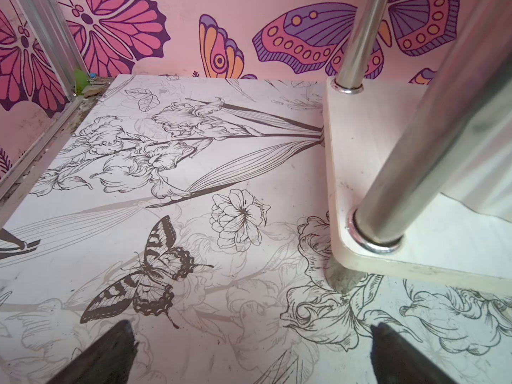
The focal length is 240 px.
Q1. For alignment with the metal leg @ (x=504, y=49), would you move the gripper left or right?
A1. Going by the photo, right.

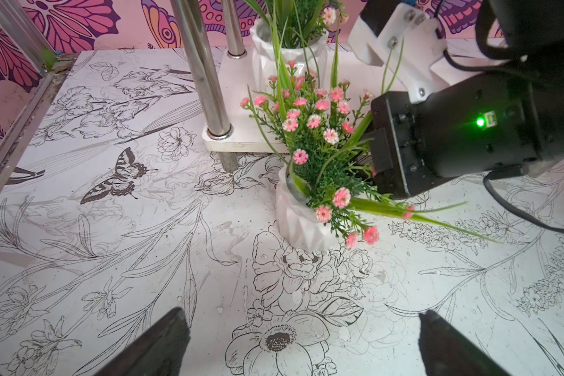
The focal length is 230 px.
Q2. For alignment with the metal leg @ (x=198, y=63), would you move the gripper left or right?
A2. Going by the photo, left.

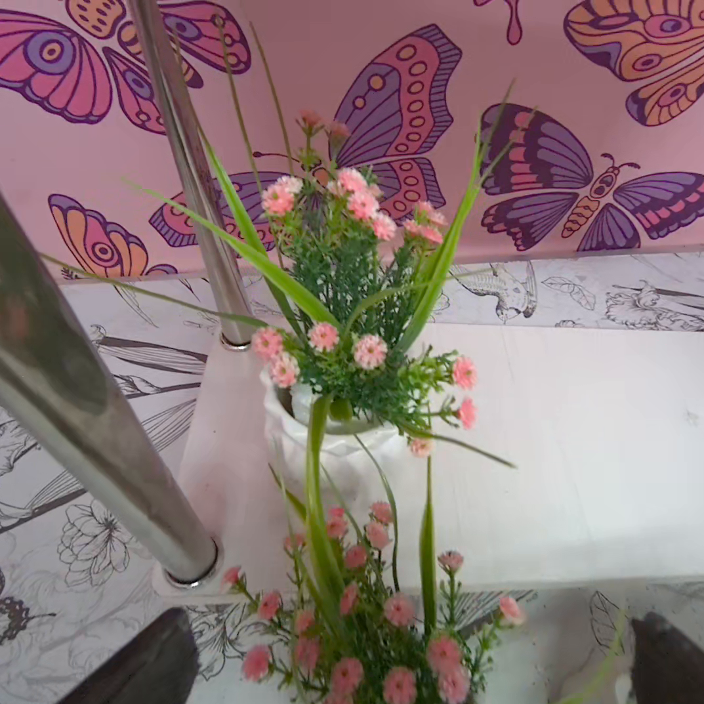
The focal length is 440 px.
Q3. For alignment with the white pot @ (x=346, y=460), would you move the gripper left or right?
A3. Going by the photo, left.

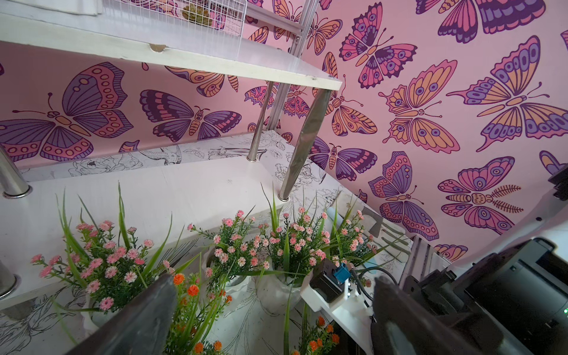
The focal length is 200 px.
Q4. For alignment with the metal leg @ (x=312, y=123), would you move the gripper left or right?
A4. Going by the photo, right.

